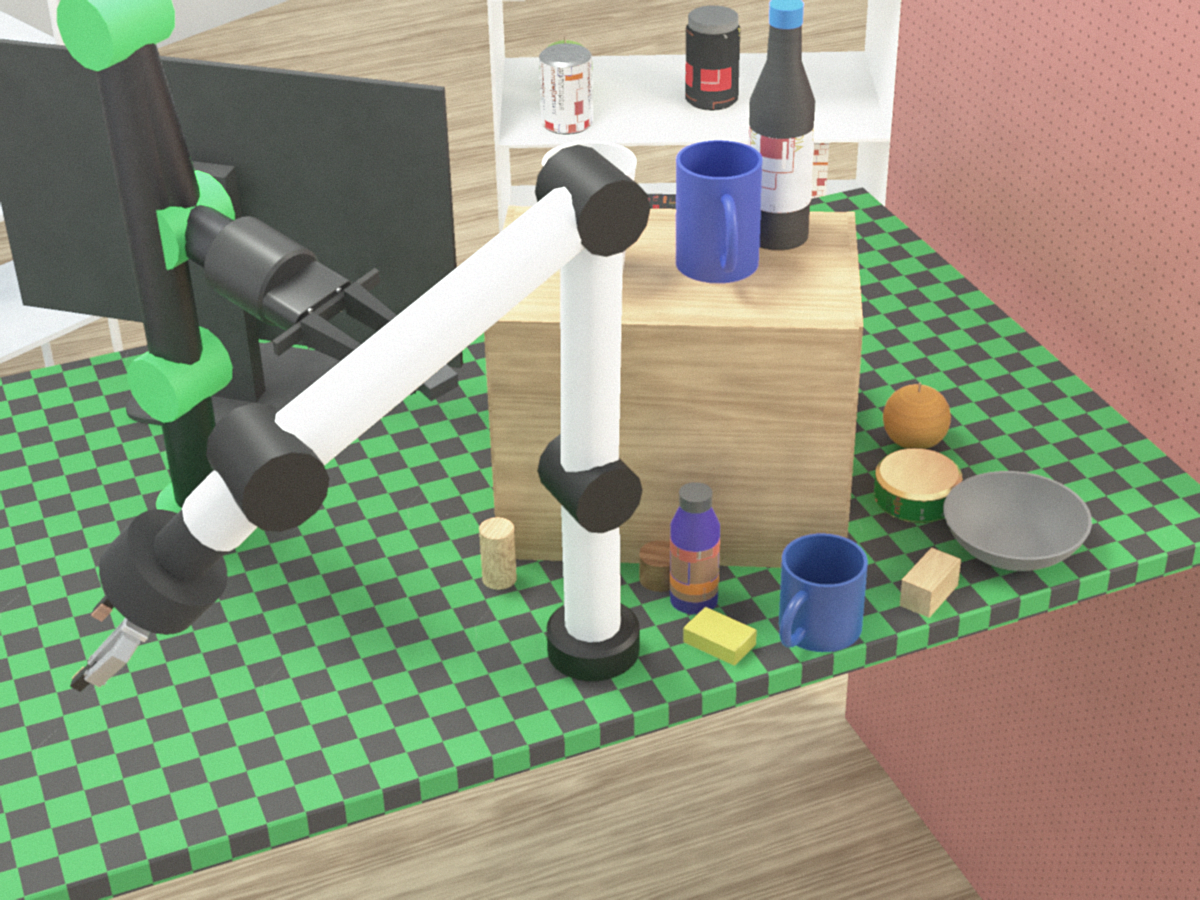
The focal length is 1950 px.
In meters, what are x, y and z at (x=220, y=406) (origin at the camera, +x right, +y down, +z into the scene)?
(-0.406, -0.047, 2.092)

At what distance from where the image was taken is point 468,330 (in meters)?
1.426

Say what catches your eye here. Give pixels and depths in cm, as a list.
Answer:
- cylinder [655, 566]: 182.8 cm
- block [930, 582]: 180.1 cm

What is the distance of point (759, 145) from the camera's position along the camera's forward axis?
5.811ft

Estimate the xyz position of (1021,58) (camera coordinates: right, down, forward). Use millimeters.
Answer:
(466, -433, 2162)

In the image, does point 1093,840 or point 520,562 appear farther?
point 1093,840

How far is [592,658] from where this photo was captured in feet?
5.653

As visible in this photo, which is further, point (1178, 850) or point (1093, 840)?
point (1093, 840)

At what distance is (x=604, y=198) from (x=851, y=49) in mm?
3804

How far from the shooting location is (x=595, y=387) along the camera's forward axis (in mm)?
1580

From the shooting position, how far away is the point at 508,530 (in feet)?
5.981

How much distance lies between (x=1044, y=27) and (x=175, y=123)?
0.959 meters

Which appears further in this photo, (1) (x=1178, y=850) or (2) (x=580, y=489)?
(1) (x=1178, y=850)

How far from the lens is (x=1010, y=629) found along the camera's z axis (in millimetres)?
2497

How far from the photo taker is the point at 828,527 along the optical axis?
183.9 cm

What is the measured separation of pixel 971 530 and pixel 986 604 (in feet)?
0.337

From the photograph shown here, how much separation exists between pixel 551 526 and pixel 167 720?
400 mm

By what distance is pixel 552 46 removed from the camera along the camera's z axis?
2.757 metres
